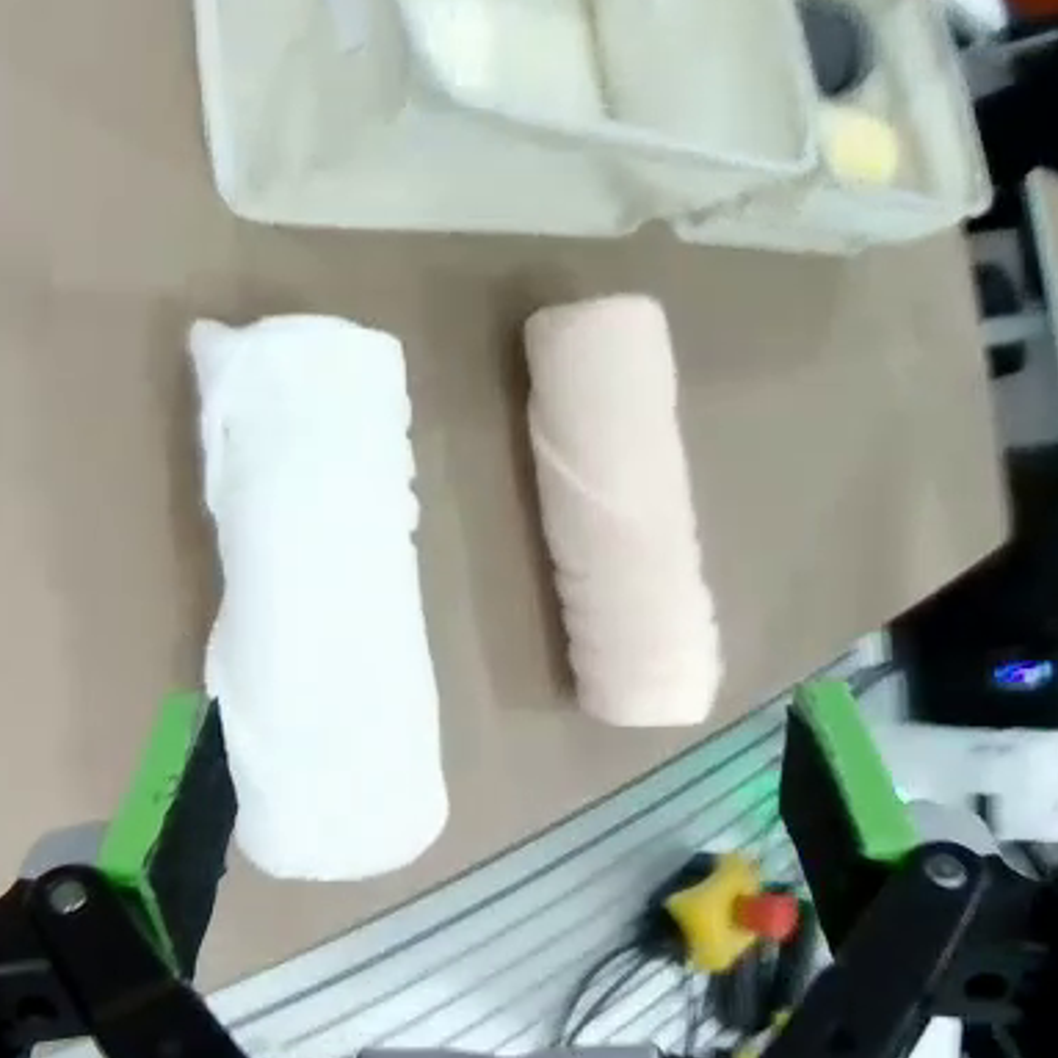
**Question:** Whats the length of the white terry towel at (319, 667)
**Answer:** 202 millimeters

